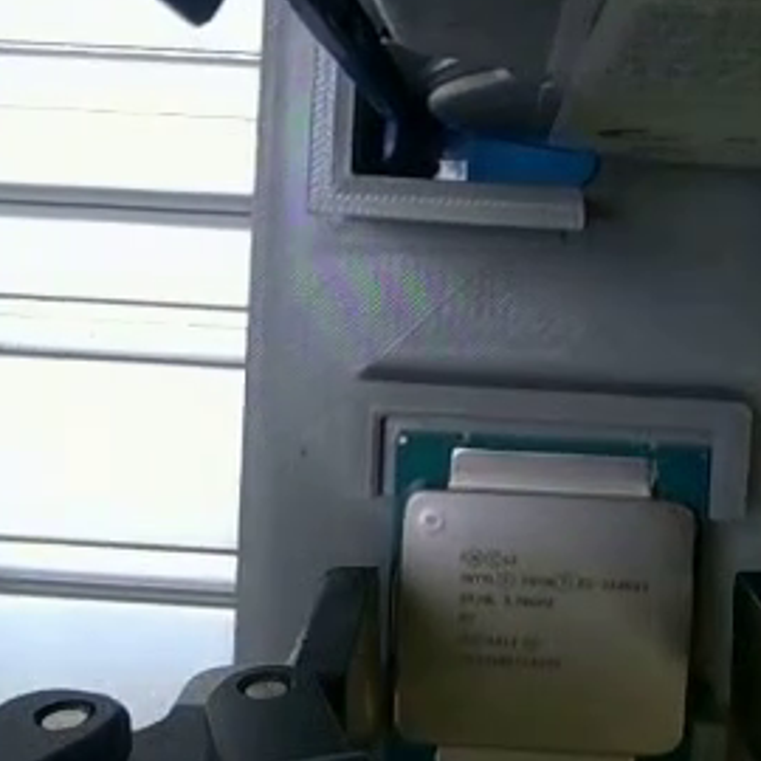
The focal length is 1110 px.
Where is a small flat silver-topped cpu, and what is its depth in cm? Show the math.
Location: (539, 615)
Opposite edges: (538, 753), (547, 494)
Apparent size = √((547 - 538)² + (753 - 494)²) = 259 px
Real size ≈ 3.7 cm
Depth = focal length × real size / apparent size = 1110 × 3.7 / 259 = 15.9 cm
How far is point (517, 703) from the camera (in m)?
0.157
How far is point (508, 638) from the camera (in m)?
0.156
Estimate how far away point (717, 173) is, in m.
0.166
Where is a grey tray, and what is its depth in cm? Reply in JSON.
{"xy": [500, 300], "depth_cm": 16.7}
